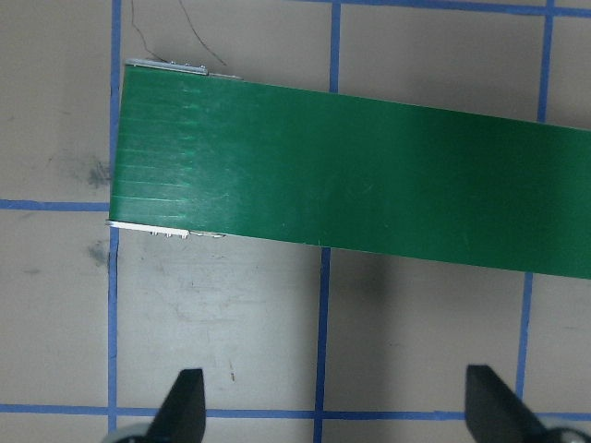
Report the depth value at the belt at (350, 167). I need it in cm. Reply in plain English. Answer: Depth: 42.3 cm.
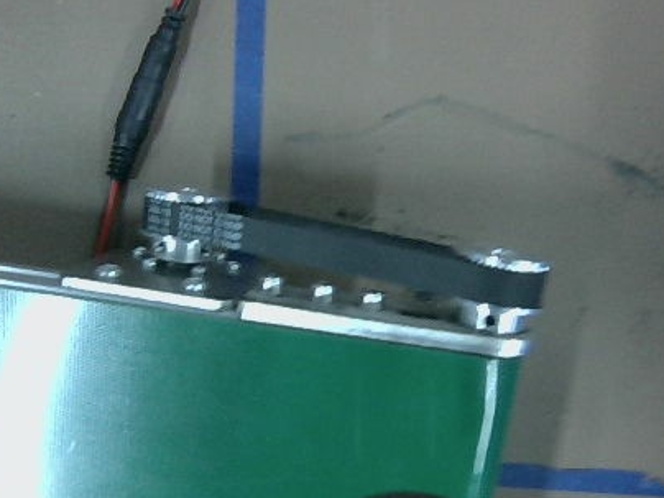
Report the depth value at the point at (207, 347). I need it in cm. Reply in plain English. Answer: Depth: 21.0 cm.
